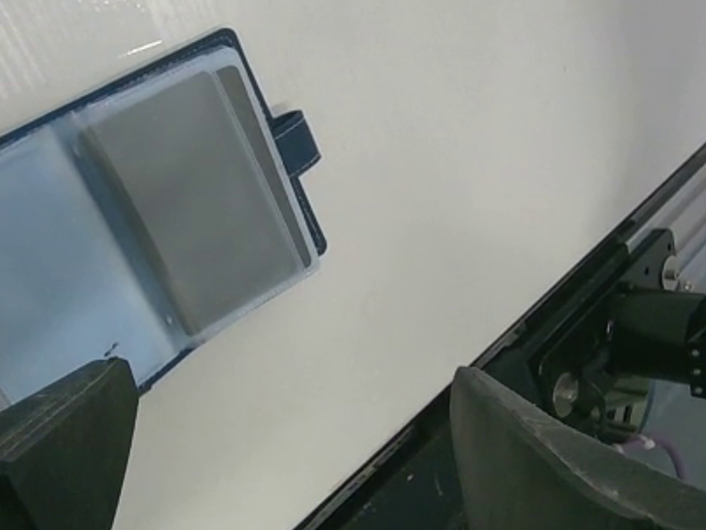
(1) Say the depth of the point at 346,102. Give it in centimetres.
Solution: It's about 31.8 centimetres away.
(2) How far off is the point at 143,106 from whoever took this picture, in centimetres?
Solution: Approximately 23.7 centimetres.
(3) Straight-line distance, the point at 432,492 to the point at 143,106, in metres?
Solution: It's about 0.257 metres.
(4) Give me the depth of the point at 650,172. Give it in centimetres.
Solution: Looks like 53.2 centimetres.
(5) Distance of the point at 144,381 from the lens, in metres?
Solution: I'd say 0.251 metres.
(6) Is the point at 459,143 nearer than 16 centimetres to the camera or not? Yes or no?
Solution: No.
